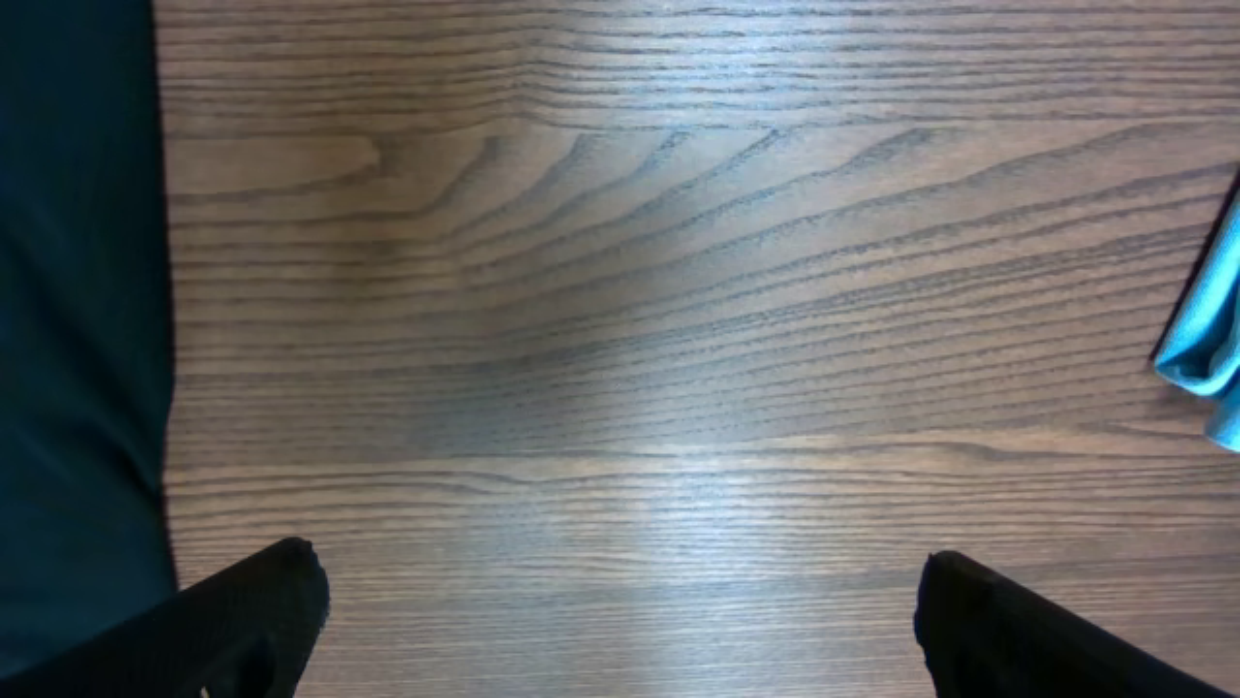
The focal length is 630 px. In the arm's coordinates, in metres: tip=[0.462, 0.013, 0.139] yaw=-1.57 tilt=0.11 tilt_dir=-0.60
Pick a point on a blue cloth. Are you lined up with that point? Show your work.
Blue cloth: pixel (1198, 351)
Going straight down, the gripper lands at: (594, 302)
Gap right in the image: about 0.240 m
Gap up in the image: about -0.022 m
Image right, in the arm's axes = (cos(yaw), sin(yaw)) = (cos(-1.57), sin(-1.57)) = (0.001, -1.000)
Image up, in the arm's axes = (-sin(yaw), cos(yaw)) = (1.000, 0.001)
Move = gap right * image right + gap up * image up = 0.240 * (0.001, -1.000) + (-0.022) * (1.000, 0.001) = (-0.022, -0.240) m
Goal = tip + move = (0.462, 0.013) + (-0.022, -0.240) = (0.440, -0.227) m
Distance to move = sqrt((-0.022)^2 + (-0.240)^2) = 0.241 m
Lined up (within 0.02 m)? 0.241 >= 0.02, so no
